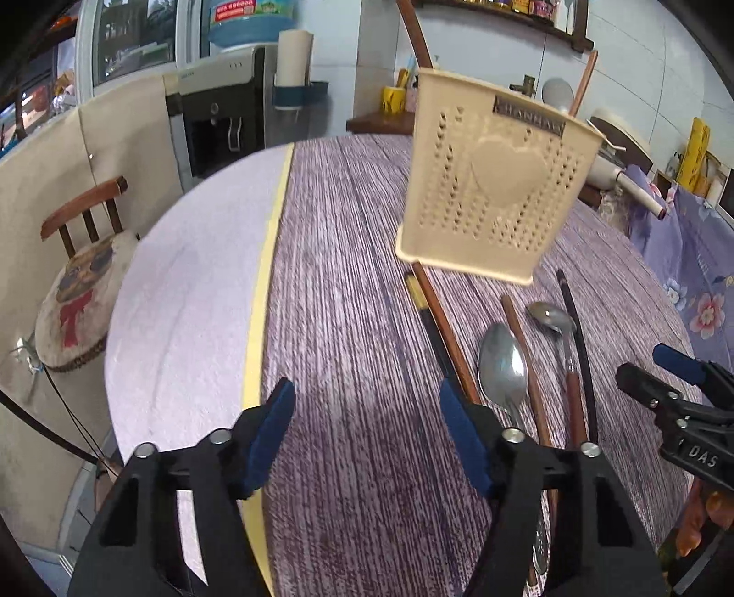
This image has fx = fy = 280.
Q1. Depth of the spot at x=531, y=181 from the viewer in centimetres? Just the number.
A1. 16.0

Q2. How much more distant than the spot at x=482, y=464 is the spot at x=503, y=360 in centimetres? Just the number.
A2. 8.7

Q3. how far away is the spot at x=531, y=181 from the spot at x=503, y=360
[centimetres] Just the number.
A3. 12.6

